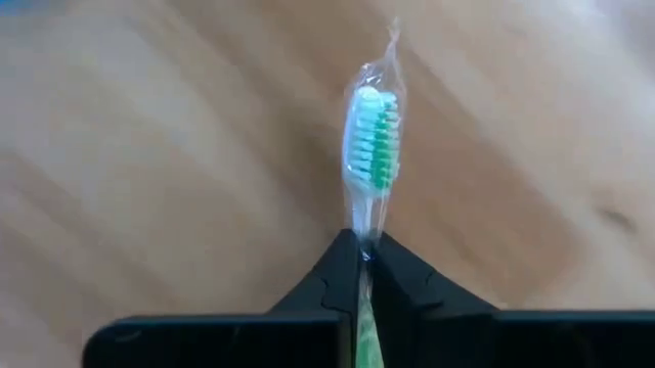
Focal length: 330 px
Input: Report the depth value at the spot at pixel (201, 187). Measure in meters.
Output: It's about 0.099 m away.
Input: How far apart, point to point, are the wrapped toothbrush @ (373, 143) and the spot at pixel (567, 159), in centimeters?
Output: Somewhere around 7.1 cm.
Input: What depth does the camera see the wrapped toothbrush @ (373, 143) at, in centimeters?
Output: The wrapped toothbrush @ (373, 143) sits about 9.6 cm away.
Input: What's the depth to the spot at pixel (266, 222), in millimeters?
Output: 103 mm or so.
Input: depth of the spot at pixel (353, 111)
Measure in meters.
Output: I'd estimate 0.098 m.
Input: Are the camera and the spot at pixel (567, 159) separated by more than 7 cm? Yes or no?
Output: yes
